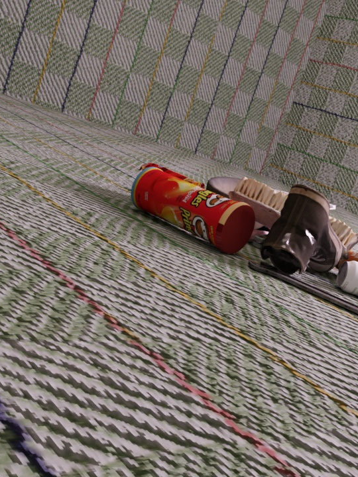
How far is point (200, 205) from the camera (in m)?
0.983
